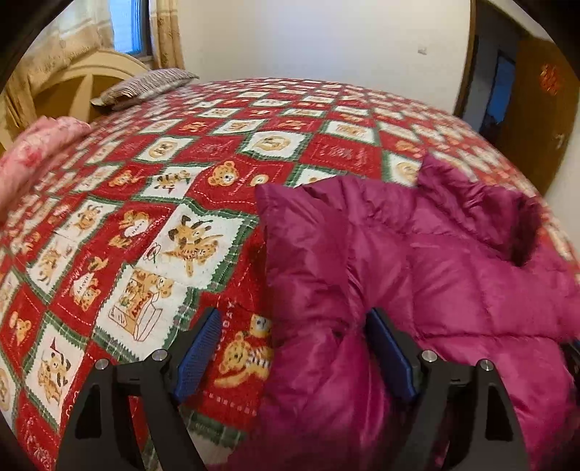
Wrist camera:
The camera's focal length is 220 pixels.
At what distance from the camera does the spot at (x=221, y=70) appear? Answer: I'd say 1.412 meters.
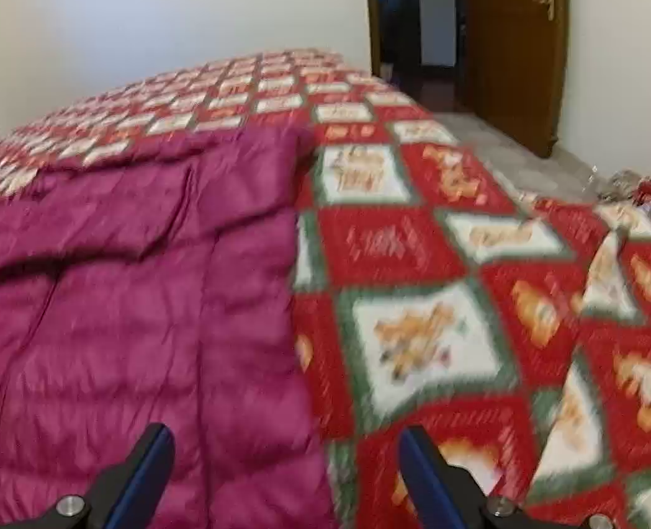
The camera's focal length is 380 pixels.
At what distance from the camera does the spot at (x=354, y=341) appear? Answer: I'd say 0.239 meters.
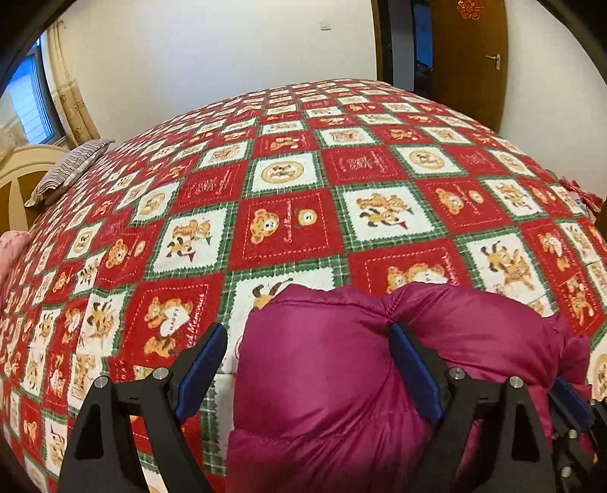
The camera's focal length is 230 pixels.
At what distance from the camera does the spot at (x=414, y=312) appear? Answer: I'd say 0.115 meters.
